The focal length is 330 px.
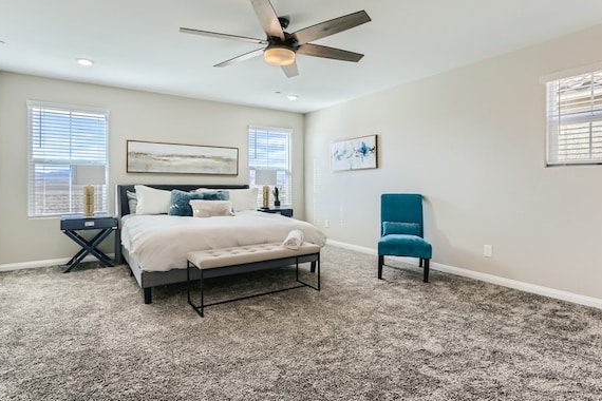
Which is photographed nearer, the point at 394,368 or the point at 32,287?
the point at 394,368

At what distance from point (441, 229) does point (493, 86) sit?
1785mm

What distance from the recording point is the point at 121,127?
4.82 metres

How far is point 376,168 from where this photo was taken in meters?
5.16

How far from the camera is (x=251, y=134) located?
6.04m

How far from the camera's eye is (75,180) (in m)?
4.16

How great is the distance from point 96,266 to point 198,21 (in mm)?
3457

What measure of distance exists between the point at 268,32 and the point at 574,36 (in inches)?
114

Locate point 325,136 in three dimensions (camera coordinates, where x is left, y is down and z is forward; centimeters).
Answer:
(-45, -119, 613)

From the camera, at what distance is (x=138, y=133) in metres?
4.96

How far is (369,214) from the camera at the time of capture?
5301 millimetres

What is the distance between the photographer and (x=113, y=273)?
4.04 meters

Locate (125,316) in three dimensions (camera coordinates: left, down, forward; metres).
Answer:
(1.48, 0.97, 2.74)

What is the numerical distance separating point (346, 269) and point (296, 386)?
2549mm

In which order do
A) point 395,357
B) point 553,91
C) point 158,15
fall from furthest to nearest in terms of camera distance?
point 553,91
point 158,15
point 395,357

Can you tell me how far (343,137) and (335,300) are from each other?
3.29 m

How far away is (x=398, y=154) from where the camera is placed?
4.85 m

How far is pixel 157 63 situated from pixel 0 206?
2.73 meters

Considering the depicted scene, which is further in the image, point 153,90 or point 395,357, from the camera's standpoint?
point 153,90

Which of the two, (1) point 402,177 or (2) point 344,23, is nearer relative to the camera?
(2) point 344,23

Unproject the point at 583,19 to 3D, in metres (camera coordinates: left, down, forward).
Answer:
(-2.43, -1.57, 2.91)

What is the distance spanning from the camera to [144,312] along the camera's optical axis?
2.81 m

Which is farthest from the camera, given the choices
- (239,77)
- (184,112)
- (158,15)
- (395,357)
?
(184,112)
